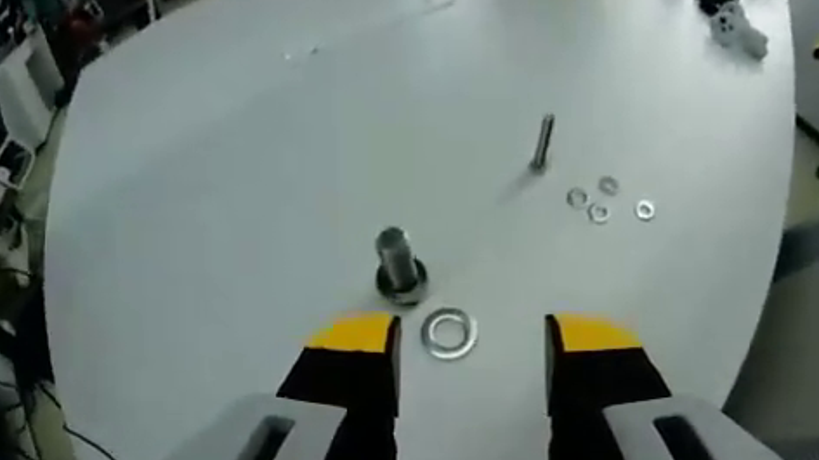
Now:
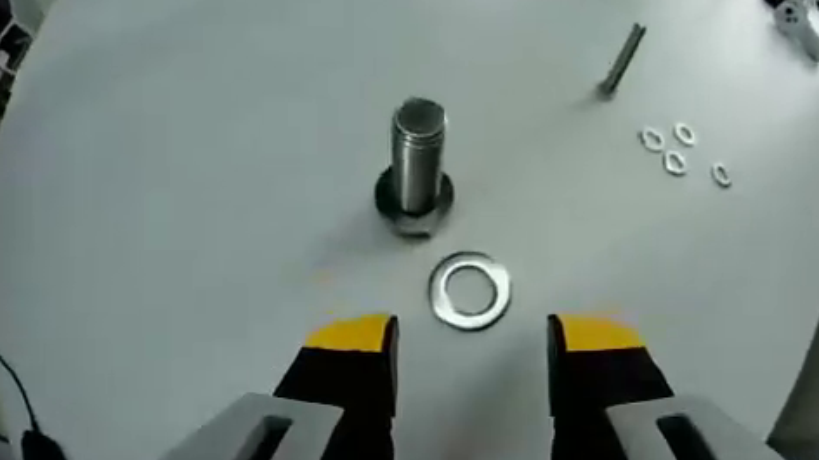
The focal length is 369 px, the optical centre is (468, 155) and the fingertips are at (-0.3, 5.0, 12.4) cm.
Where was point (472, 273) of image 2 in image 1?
[449, 323]
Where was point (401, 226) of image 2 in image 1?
[396, 299]
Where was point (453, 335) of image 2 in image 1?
[441, 365]
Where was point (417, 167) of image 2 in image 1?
[398, 264]
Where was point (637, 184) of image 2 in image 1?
[570, 237]
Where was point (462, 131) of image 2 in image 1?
[428, 226]
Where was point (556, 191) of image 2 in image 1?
[503, 257]
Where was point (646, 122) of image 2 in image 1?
[574, 183]
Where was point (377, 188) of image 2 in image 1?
[375, 278]
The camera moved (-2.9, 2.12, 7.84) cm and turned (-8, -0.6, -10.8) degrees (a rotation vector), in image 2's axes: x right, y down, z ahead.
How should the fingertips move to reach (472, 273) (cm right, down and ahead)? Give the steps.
In image 1: (449, 323)
Lens distortion: too large to triangulate
Estimated depth ≈ 15.8 cm
Right of the camera ≈ 0.2 cm
Down from the camera ≈ 5.3 cm
From the fingertips = (right, down, depth) − fingertips = (0.2, 5.3, 15.8) − (-0.3, 5.0, 12.4) = (0.5, 0.3, 3.4) cm
If I closed now, would that point be between the fingertips? no
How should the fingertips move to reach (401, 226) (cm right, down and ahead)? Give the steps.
In image 1: (396, 299)
Lens distortion: too large to triangulate
Estimated depth ≈ 15.2 cm
Right of the camera = (x − centre x) × depth ÷ focal length = (401 − 468) × 15.2 ÷ 369 = -2.8 cm
Down from the camera = (y − centre y) × depth ÷ focal length = (226 − 155) × 15.2 ÷ 369 = 2.9 cm
From the fingertips = (right, down, depth) − fingertips = (-2.8, 2.9, 15.2) − (-0.3, 5.0, 12.4) = (-2.5, -2.1, 2.8) cm
If I closed now, would that point be between the fingertips? no
